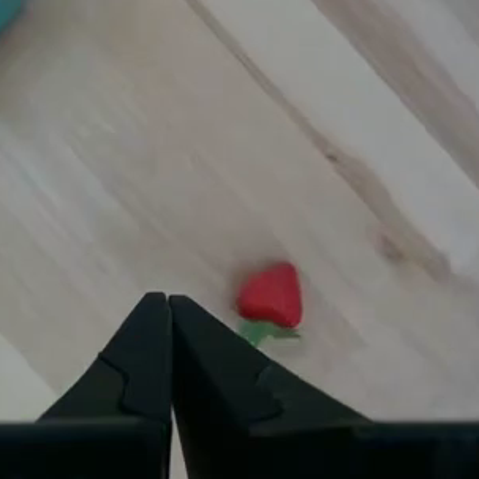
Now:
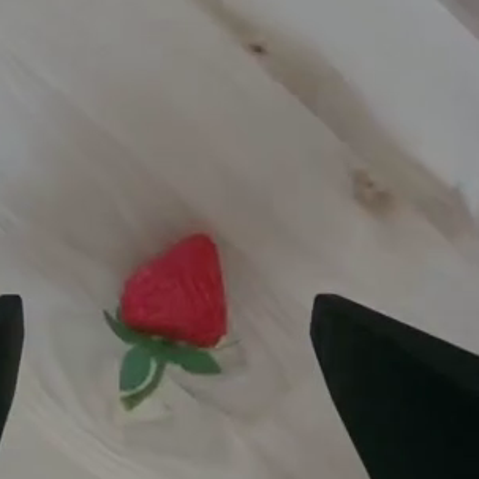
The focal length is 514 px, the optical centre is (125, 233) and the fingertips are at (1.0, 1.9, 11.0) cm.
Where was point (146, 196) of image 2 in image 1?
[253, 236]
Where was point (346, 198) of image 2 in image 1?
[377, 252]
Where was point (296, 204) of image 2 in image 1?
[345, 252]
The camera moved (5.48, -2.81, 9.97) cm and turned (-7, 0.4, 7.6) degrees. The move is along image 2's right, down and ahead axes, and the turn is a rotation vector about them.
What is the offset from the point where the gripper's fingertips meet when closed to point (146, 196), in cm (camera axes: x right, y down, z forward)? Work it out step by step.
Same point in image 1: (253, 236)
Lens distortion: small
With the camera's turn undone = (253, 236) rotated by (7, -0.4, -7.6) degrees = (245, 156)
Disparity in x = 245 − 146 = 99 px
Pixels from centre = 245 − 125 = 120 px
Depth = (focal length × move right − pixels from centre × move ahead) / disparity = (514 × 5.48 − 120 × 9.97) / 99 = (2816.72 − 1196.4) / 99 = 1620.32 / 99 = 16.4 cm
Right of the camera = (x − centre x) × depth / focal length = (146 − 125) × 16.4 / 514 = 0.7 cm
Down from the camera = (y − centre y) × depth / focal length = (196 − 233) × 16.4 / 514 = -1.2 cm
From the fingertips = (right, down, depth) − fingertips = (0.7, -1.2, 16.4) − (1.0, 1.9, 11.0) = (-0.3, -3.1, 5.4) cm
Between the fingers? no
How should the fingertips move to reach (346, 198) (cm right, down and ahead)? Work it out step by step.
Same point in image 1: (377, 252)
Lens distortion: small
With the camera's turn undone = (377, 252) rotated by (7, -0.4, -7.6) degrees = (370, 156)
Disparity in y = 156 − 198 = -42 px
Pixels from centre = 156 − 233 = -77 px
Depth = (focal length × move down − pixels from centre × move ahead) / disparity = (514 × (-2.81) − (-77) × 9.97) / (-42) = (-1444.34 − (-767.69)) / (-42) = -676.65 / (-42) = 16.1 cm
Right of the camera = (x − centre x) × depth / focal length = (346 − 125) × 16.1 / 514 = 6.9 cm
Down from the camera = (y − centre y) × depth / focal length = (198 − 233) × 16.1 / 514 = -1.1 cm
From the fingertips = (right, down, depth) − fingertips = (6.9, -1.1, 16.1) − (1.0, 1.9, 11.0) = (5.9, -3.0, 5.1) cm
Between the fingers? no
